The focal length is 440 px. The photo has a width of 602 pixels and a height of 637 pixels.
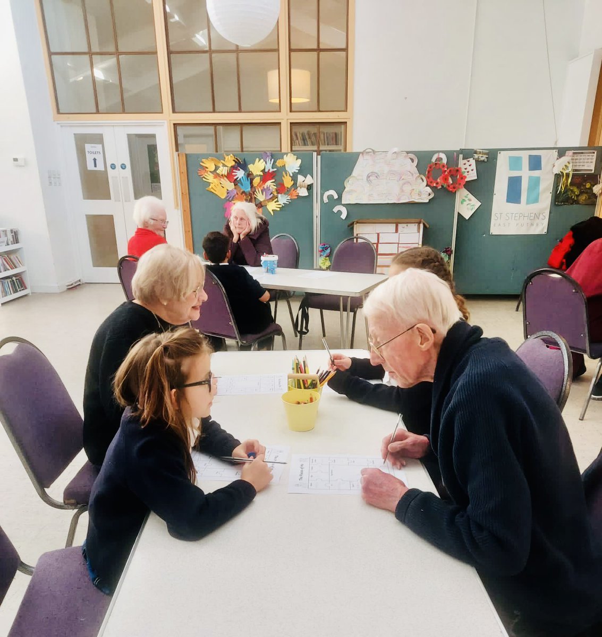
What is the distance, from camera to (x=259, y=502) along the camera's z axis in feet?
3.06

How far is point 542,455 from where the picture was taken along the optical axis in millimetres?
809

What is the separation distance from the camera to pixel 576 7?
17.6 ft

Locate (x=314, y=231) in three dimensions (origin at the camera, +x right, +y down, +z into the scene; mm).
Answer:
(161, -1058, 5359)

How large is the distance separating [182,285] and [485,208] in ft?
15.1

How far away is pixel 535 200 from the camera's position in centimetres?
502

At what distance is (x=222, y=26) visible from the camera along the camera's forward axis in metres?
3.40

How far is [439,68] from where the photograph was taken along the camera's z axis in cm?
562

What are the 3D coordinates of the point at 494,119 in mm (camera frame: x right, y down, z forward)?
(2507, -2580, 5742)

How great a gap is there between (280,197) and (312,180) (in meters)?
0.42

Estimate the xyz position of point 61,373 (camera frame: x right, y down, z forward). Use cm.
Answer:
(-182, 42, 337)

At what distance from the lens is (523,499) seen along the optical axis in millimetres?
760

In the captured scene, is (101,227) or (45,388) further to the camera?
(101,227)

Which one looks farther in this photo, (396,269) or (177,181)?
(177,181)

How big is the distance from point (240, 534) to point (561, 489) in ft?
2.02

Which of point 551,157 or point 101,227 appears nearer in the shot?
point 551,157

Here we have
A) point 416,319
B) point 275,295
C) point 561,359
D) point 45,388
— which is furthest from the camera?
point 275,295

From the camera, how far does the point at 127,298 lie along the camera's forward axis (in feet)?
9.67

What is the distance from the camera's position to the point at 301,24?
560 centimetres

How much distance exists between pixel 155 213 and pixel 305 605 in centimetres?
310

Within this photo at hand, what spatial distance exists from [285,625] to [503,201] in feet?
17.5

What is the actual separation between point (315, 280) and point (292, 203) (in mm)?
2308

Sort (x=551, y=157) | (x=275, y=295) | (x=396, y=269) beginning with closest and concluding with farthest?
1. (x=396, y=269)
2. (x=275, y=295)
3. (x=551, y=157)
